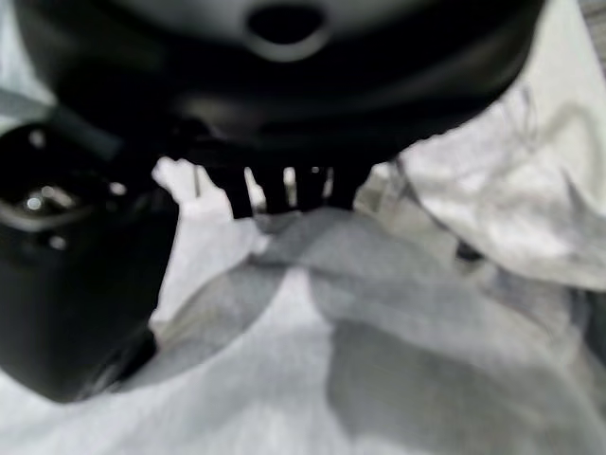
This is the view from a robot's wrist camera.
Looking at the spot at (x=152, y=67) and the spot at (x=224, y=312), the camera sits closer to the spot at (x=152, y=67).
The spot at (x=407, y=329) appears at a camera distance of 8.1 centimetres.
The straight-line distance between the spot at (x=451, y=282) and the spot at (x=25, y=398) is 12.8 centimetres.
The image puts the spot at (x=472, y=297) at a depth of 9.0 centimetres.
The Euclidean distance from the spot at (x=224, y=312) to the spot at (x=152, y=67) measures 6.1 centimetres.
